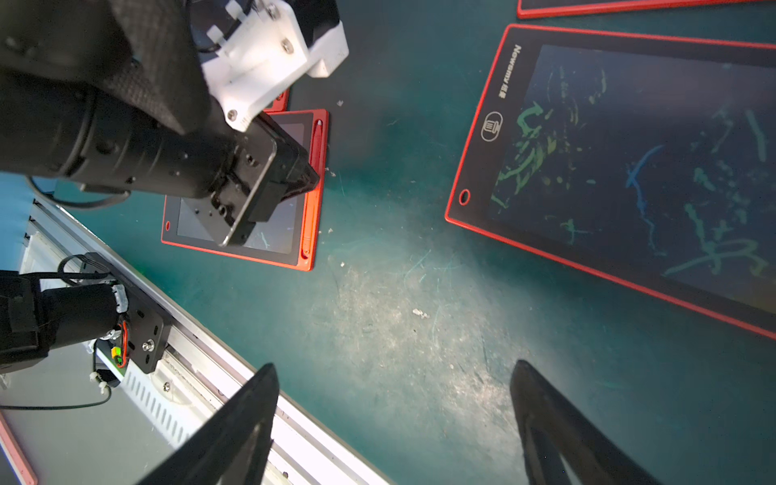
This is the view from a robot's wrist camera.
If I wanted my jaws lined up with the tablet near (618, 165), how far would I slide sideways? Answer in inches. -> right 6 in
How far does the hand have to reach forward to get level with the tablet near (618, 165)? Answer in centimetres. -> roughly 11 cm
